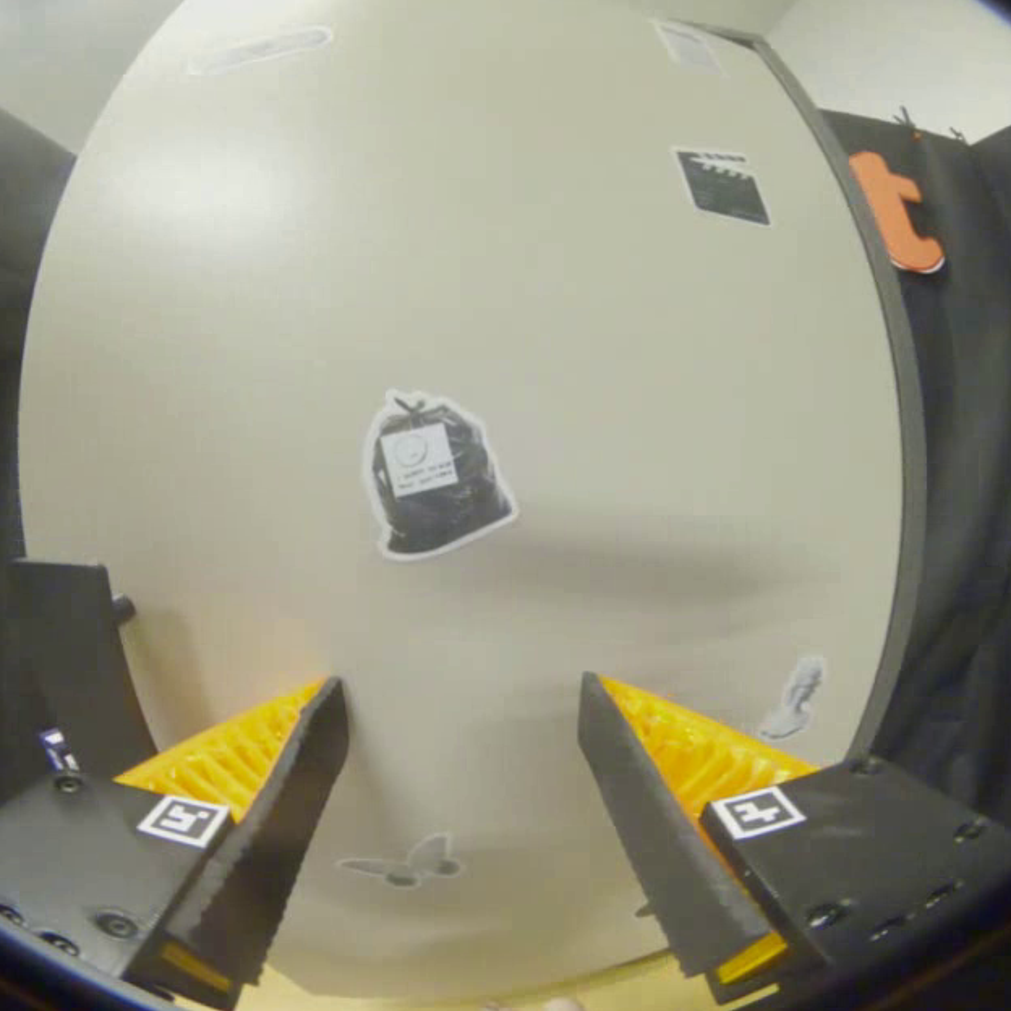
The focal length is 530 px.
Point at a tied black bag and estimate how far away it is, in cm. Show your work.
Location: (441, 493)
Opposite edges: (373, 482), (494, 458)
Apparent span = √((494 − 373)² + (482 − 458)²) = 123 px
Physical span ≈ 3.4 cm
Distance = focal length × physical span / apparent span = 530 × 3.4 / 123 = 14.7 cm
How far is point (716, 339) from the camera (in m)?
0.160
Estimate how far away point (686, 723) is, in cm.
10.2
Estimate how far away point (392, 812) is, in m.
0.141
